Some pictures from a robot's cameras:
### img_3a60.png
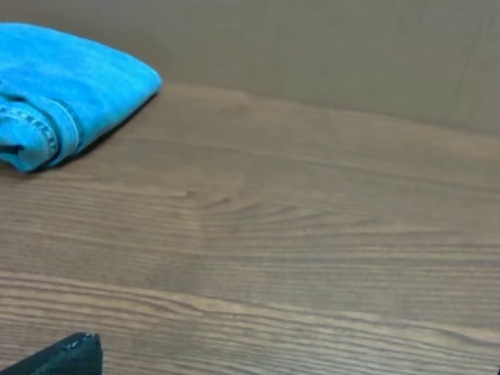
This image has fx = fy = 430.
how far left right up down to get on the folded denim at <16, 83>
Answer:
27.0 cm to the left, 0.4 cm up
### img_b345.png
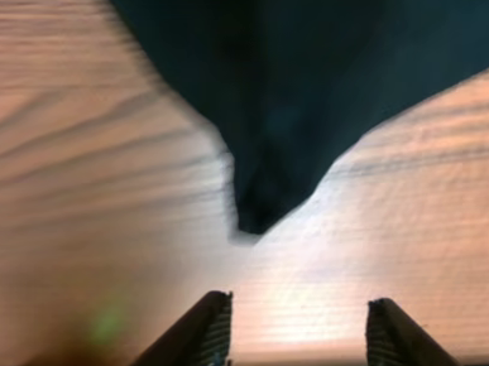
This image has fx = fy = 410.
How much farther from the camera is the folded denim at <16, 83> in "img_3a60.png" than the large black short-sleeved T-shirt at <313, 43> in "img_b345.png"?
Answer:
23.2 cm
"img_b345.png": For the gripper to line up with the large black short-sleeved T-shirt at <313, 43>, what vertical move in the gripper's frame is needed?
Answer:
4.6 cm up
